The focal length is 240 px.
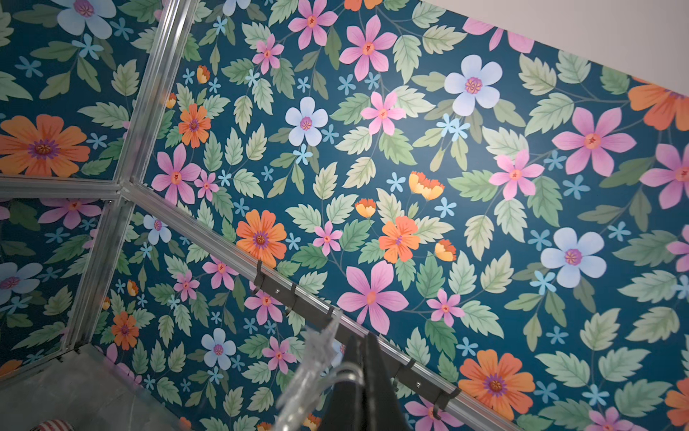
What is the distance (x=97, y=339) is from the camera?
2.020 feet

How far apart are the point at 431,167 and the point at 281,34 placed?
37.7 centimetres

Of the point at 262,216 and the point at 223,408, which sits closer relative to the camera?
the point at 262,216

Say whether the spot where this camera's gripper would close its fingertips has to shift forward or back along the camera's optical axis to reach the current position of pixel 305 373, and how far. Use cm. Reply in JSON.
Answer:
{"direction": "back", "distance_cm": 3.0}

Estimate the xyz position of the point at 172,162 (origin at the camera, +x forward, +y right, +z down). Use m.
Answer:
(0.547, -0.416, -0.100)

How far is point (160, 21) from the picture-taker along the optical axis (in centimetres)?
49.5

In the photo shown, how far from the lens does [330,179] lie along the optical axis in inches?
18.06

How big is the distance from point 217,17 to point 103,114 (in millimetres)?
293

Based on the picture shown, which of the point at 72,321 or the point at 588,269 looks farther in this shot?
the point at 72,321

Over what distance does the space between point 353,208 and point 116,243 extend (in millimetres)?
598

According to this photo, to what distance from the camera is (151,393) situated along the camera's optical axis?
0.577 m

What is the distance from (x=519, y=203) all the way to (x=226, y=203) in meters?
0.555

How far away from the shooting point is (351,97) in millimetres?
441

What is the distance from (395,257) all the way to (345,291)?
0.116 m

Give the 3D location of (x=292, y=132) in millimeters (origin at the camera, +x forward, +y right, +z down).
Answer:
(472, -123, -142)

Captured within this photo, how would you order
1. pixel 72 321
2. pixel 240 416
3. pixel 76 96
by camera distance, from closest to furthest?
pixel 76 96 < pixel 240 416 < pixel 72 321

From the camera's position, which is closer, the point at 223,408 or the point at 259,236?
the point at 259,236

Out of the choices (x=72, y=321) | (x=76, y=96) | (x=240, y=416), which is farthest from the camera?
(x=72, y=321)

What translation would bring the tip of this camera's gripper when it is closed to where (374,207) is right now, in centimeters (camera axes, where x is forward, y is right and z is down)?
(34.5, 3.5, -5.5)

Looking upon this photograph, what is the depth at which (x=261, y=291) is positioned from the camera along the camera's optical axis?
0.512m

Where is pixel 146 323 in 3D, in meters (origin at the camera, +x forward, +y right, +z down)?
(0.581, -0.506, 0.255)

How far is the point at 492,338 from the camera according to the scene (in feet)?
1.299

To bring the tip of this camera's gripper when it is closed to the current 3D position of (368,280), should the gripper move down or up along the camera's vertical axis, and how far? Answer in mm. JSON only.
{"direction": "down", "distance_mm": 72}

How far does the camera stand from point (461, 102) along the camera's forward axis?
1.311ft

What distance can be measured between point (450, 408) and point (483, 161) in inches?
14.98

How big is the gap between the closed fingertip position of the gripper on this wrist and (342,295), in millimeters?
385

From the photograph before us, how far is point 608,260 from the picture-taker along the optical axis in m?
0.356
